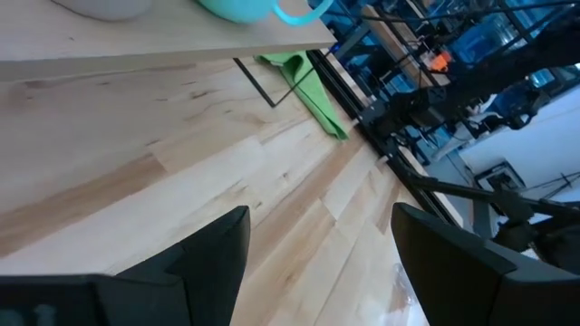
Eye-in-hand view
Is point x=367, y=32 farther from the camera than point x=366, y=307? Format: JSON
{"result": true}
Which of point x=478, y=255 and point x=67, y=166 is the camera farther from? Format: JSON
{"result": "point x=67, y=166"}
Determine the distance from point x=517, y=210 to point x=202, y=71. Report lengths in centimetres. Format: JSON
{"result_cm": 66}
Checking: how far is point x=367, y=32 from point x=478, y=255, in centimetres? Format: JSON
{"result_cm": 223}
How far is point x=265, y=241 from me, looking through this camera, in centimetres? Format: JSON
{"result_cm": 34}
